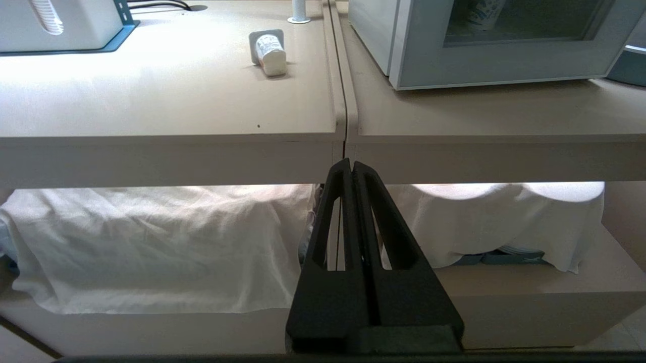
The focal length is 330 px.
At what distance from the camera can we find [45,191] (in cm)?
78.0

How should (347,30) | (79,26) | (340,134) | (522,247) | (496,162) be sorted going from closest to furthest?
(340,134)
(496,162)
(79,26)
(347,30)
(522,247)

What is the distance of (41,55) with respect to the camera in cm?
63.5

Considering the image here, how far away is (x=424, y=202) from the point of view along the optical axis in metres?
0.739

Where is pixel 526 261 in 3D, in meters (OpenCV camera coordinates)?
(0.543, 0.198, 0.871)

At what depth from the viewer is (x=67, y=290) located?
803 mm

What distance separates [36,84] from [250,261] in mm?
515

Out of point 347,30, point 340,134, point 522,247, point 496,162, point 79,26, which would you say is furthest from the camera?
point 522,247

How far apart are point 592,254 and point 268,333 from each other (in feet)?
3.028

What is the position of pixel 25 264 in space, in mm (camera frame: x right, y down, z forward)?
(-711, 186, 790)

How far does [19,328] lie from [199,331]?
0.459 metres

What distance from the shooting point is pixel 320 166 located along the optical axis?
495 mm

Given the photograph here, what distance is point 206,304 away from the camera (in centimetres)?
80.3

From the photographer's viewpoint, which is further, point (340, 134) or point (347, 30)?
point (347, 30)

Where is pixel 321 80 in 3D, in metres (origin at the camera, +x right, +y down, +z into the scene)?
(-0.002, -0.184, 0.567)

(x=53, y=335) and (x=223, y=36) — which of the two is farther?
(x=53, y=335)

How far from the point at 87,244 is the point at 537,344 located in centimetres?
131.9

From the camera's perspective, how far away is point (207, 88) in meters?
0.539

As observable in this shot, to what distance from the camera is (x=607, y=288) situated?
836 mm

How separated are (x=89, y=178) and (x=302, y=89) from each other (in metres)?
0.352

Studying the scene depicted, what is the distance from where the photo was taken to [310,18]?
80.8cm

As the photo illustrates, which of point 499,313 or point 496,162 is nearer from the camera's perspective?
point 496,162

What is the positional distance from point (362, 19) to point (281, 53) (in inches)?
8.51
